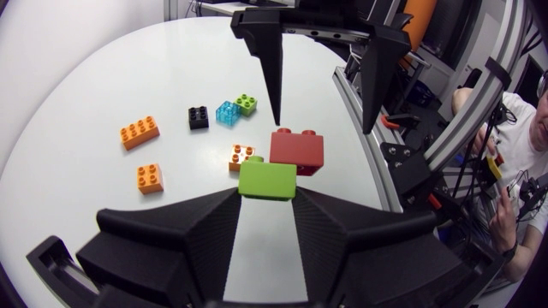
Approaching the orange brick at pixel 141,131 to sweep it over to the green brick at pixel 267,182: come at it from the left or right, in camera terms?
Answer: Left
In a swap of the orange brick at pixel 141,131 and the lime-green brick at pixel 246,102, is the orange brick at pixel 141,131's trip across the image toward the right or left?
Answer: Right
